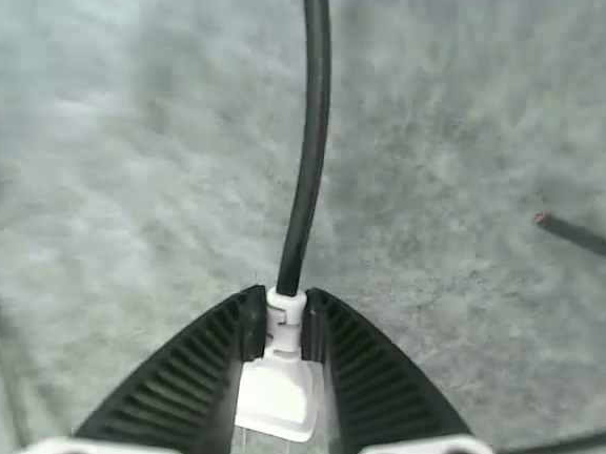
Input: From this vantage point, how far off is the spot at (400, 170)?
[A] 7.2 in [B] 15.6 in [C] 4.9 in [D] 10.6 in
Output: [C] 4.9 in
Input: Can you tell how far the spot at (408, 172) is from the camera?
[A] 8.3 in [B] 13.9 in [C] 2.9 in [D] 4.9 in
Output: [D] 4.9 in
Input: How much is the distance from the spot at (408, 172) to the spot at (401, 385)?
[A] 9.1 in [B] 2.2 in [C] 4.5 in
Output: [B] 2.2 in
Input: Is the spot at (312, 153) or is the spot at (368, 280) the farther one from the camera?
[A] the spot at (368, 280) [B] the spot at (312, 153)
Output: [A] the spot at (368, 280)
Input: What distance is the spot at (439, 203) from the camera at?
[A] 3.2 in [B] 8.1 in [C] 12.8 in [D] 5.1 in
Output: [D] 5.1 in
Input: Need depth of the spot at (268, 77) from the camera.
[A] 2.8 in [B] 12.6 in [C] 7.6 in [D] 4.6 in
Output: [D] 4.6 in
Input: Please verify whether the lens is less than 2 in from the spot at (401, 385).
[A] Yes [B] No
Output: [B] No
